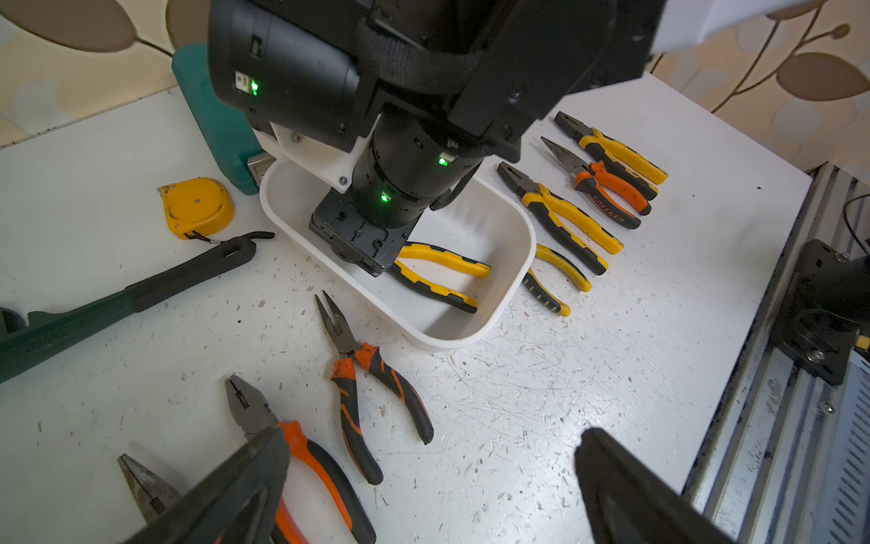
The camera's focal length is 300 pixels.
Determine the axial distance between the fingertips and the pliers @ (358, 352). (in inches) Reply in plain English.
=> To be level with the pliers @ (358, 352), the gripper must still advance 5.8 inches.
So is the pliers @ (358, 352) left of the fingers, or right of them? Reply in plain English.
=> To line up with the pliers @ (358, 352), the gripper must shift left.
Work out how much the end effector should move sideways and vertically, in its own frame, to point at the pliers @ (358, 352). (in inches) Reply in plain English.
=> To center the pliers @ (358, 352) on the tool axis, the gripper moves 2.7 inches to the left and 3.7 inches down.
